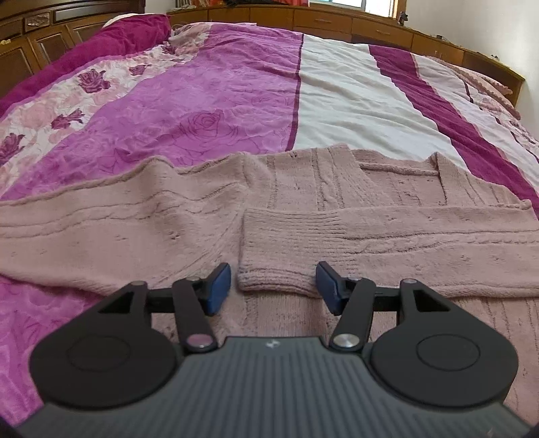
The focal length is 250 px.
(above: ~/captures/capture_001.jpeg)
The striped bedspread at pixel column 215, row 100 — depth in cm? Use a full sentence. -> The distance between the lens and the striped bedspread at pixel column 215, row 100 is 43.4 centimetres.
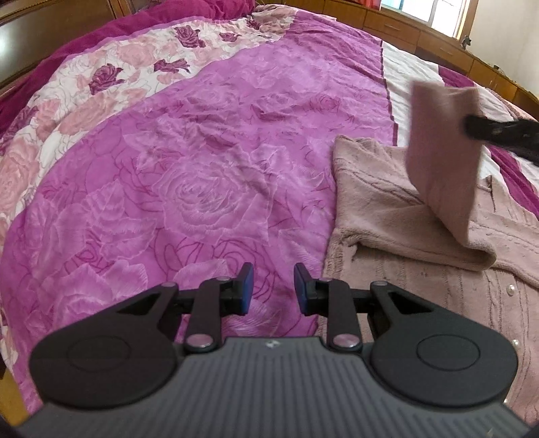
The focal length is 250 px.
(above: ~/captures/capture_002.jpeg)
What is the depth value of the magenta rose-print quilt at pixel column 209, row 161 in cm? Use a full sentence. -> The depth of the magenta rose-print quilt at pixel column 209, row 161 is 26.5 centimetres.
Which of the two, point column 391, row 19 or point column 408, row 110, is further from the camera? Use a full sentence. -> Of the pair point column 391, row 19 and point column 408, row 110, the one farther out is point column 391, row 19.
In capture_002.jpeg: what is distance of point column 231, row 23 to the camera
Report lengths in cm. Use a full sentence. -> The camera sees point column 231, row 23 at a depth of 87.1 centimetres.
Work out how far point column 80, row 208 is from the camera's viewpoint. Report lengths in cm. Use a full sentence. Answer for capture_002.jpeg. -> The estimated depth of point column 80, row 208 from the camera is 18.5 centimetres.
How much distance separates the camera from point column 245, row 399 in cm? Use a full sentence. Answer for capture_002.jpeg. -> The range from the camera to point column 245, row 399 is 4.0 centimetres.
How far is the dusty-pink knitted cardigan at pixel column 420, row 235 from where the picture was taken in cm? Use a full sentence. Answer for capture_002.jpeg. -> From the lens, the dusty-pink knitted cardigan at pixel column 420, row 235 is about 21.2 centimetres away.
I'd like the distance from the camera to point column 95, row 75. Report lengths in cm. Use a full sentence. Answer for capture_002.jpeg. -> Point column 95, row 75 has a depth from the camera of 35.2 centimetres.
